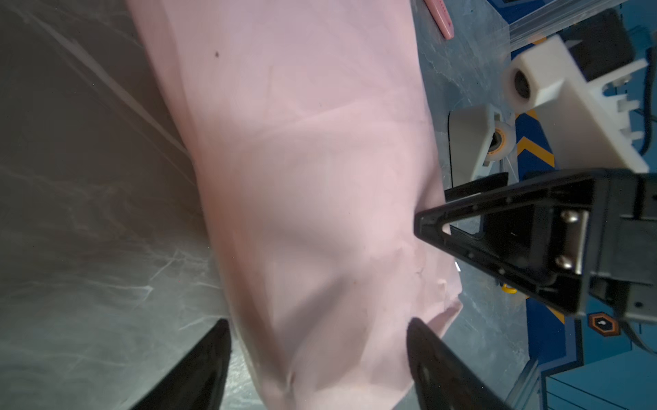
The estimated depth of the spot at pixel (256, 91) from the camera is 8 centimetres.
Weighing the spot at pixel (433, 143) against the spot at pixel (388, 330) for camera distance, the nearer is the spot at pixel (388, 330).
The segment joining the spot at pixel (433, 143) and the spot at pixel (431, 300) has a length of 9 centimetres.
